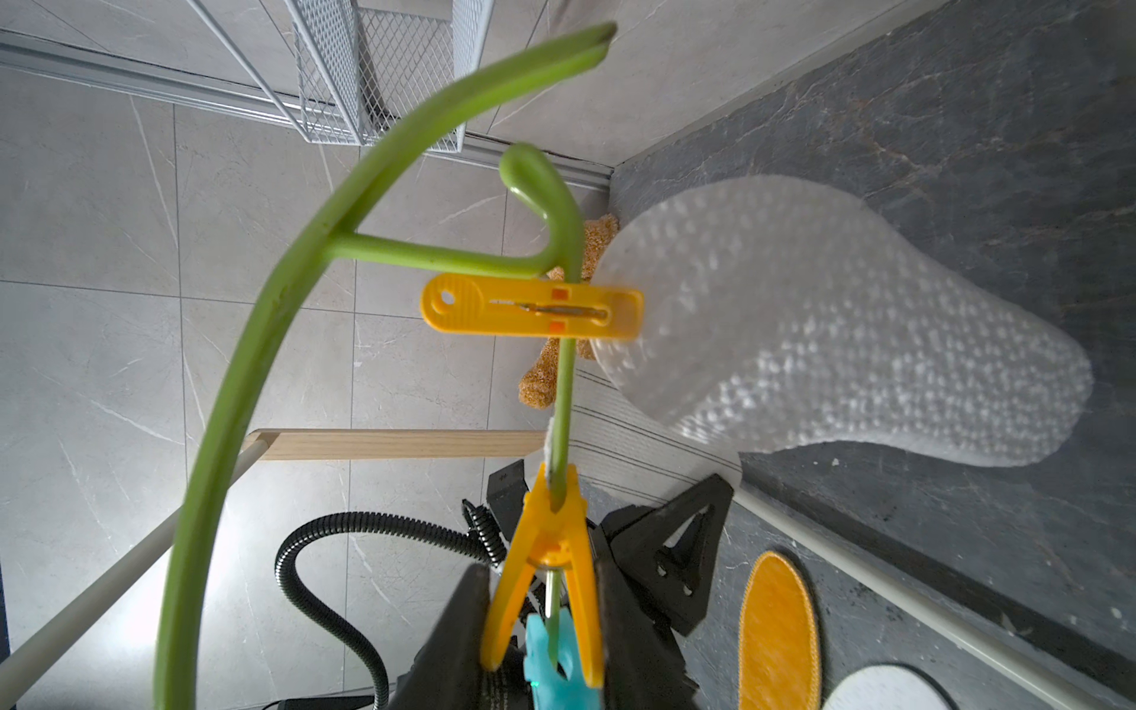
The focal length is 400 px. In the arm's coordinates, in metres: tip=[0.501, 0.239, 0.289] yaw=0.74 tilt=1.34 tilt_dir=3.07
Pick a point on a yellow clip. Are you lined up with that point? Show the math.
Yellow clip: pixel (545, 540)
Spot straight below the gripper: (549, 582)
Gap right in the picture: about -0.011 m
Gap up in the picture: about 0.007 m
Picture right, in the arm's axes = (cos(yaw), sin(yaw)) = (cos(0.74), sin(0.74)) = (0.738, 0.674)
Picture up, in the arm's axes = (-sin(yaw), cos(yaw)) = (-0.674, 0.738)
Move = gap right * picture right + gap up * picture up = -0.011 * (0.738, 0.674) + 0.007 * (-0.674, 0.738) = (-0.013, -0.002) m
Goal = tip + move = (0.501, 0.239) + (-0.013, -0.002) = (0.488, 0.237) m
Length of the move = sqrt((-0.013)^2 + (-0.002)^2) = 0.013 m
Lined up (within 0.02 m)? 0.013 < 0.02, so yes
